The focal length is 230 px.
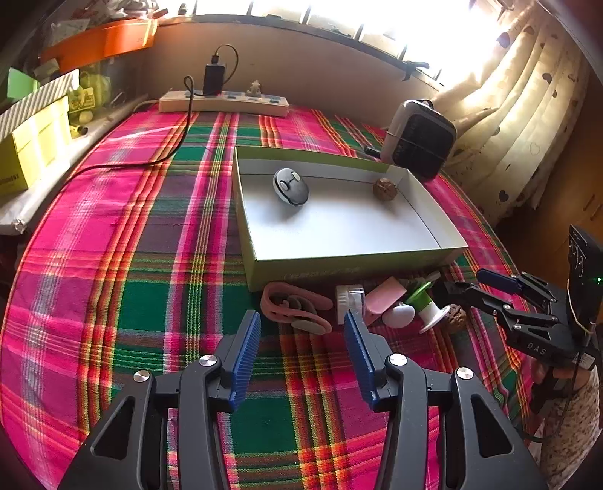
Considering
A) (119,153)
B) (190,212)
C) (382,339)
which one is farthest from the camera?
(119,153)

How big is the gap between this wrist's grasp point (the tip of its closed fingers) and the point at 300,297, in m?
0.021

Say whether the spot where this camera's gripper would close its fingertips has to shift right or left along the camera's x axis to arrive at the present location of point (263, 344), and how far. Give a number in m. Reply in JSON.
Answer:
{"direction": "left", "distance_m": 0.024}

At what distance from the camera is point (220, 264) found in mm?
165

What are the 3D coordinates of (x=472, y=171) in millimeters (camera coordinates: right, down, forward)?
(613, -305, 629)

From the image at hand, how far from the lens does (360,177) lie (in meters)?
0.286

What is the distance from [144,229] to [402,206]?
0.982ft

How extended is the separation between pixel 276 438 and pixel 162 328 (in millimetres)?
97

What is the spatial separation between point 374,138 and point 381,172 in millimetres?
236

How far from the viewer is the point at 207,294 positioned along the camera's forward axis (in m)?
0.148

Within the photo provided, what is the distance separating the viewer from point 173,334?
12.5 centimetres

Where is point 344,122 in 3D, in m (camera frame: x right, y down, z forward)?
(0.103, -0.319, 0.480)

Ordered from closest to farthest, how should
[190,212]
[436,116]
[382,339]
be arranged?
[382,339] → [190,212] → [436,116]

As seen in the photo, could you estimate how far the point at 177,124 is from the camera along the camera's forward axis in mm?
287

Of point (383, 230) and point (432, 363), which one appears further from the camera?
point (383, 230)

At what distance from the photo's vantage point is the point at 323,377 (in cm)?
13.4

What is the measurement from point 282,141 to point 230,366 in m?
0.318

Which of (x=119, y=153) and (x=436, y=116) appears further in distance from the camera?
(x=436, y=116)

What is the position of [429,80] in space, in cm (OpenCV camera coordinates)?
(37.6, -51.6, 45.8)

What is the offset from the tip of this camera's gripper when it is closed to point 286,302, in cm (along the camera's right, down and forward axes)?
(-0.9, -0.6, 1.2)

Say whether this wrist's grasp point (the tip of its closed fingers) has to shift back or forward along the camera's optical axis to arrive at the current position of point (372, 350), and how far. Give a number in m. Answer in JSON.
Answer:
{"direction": "back", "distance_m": 0.047}

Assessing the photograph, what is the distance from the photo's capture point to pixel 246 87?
45.4 centimetres

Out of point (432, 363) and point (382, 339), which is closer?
point (382, 339)

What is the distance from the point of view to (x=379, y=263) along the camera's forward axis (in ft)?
0.570

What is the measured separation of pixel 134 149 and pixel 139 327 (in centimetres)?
24.2

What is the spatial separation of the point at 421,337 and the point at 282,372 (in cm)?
12.2

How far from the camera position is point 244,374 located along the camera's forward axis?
8.1cm
